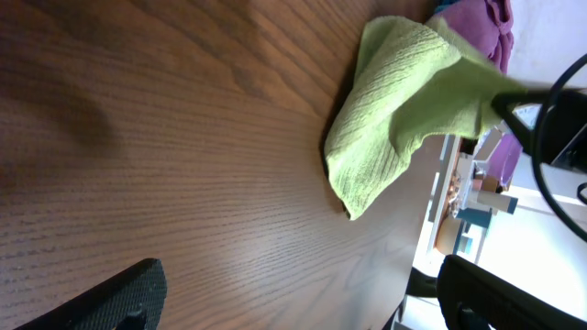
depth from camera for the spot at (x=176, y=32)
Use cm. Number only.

13.5

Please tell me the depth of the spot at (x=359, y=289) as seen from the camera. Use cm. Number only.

48.4

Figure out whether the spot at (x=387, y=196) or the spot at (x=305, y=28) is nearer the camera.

spot at (x=305, y=28)

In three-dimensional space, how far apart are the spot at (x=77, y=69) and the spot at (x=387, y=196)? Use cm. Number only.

46.3

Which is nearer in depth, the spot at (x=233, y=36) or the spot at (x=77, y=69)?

spot at (x=77, y=69)

